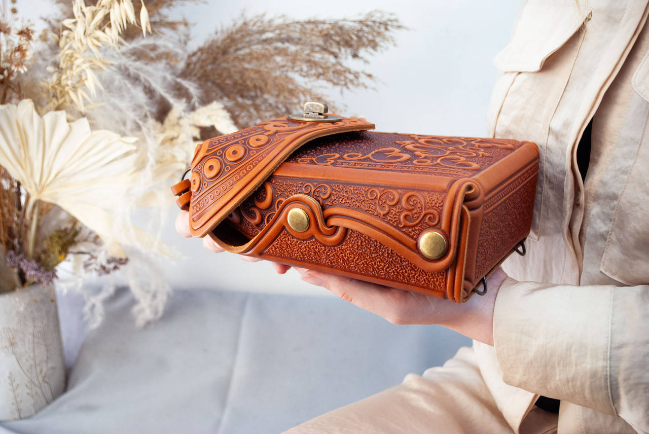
What's the spatial distance between the leather bag at <364, 202> and the metal clasp lock at <315, 113> (cm)? No need to be exact.
About 11 cm, straight-line.

Quick one: depth of the dried pampas grass at <284, 61> (cm)? No need to be exact.
62 cm or so.

Which would the camera see as farther away: the metal clasp lock or the leather bag?
The metal clasp lock is further away.

Tell me how long the metal clasp lock is, end to end. Answer in cm. No need to be exact.
Somewhere around 3 cm.

